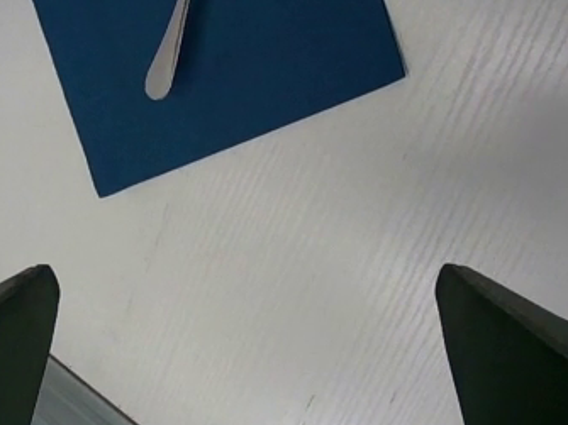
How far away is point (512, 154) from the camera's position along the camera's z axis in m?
0.290

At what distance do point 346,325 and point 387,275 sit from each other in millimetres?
36

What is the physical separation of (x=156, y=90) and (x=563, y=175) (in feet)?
0.688

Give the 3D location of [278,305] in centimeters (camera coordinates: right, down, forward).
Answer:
(-0.3, 5.0, 35.5)

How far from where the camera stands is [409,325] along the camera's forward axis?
32.5 centimetres

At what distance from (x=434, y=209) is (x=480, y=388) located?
0.615 feet

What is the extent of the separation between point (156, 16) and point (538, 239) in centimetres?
22.4

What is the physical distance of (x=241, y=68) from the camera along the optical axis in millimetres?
337

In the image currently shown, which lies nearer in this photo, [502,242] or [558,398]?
[558,398]

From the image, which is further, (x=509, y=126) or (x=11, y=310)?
(x=509, y=126)

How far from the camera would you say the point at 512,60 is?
0.927 ft

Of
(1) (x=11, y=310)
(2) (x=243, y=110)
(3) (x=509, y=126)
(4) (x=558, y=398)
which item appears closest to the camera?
(4) (x=558, y=398)

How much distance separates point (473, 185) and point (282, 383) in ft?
0.495

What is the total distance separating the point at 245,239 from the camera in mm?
357

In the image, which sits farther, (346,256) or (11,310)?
(346,256)

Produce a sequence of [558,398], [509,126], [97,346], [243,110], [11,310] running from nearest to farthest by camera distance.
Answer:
[558,398], [11,310], [509,126], [243,110], [97,346]

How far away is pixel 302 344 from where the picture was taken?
13.90 inches

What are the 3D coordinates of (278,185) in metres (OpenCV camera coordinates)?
(-0.003, -0.014, 0.341)

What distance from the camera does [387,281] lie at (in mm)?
326

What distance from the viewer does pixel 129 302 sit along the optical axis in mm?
402

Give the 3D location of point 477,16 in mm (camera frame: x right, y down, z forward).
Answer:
(82, -84, 285)

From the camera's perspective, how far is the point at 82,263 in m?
0.414

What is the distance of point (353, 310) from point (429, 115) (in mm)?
104
